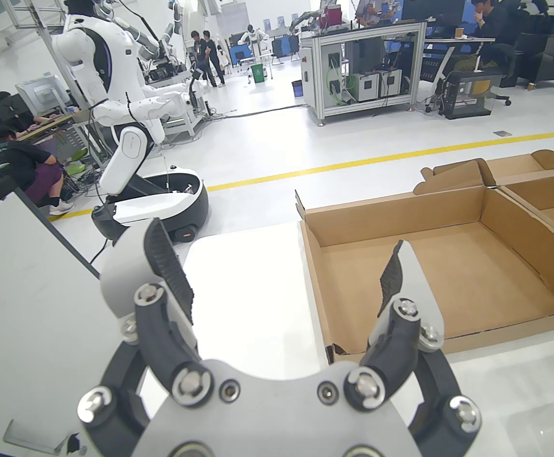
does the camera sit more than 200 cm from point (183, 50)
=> yes
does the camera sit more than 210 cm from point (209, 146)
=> yes
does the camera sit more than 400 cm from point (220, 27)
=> yes
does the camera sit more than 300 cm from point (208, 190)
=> no
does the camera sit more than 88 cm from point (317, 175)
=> yes
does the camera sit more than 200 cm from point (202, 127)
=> yes
